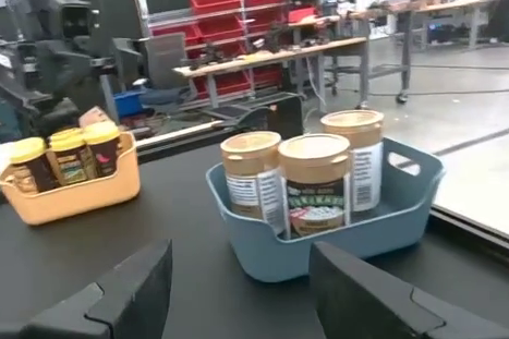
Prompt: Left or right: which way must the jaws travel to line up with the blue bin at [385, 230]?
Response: Right.

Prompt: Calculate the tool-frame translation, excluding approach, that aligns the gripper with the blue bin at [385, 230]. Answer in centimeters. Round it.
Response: 14cm to the right and 8cm down.

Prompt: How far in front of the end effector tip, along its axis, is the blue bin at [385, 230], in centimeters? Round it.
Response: About 18cm.

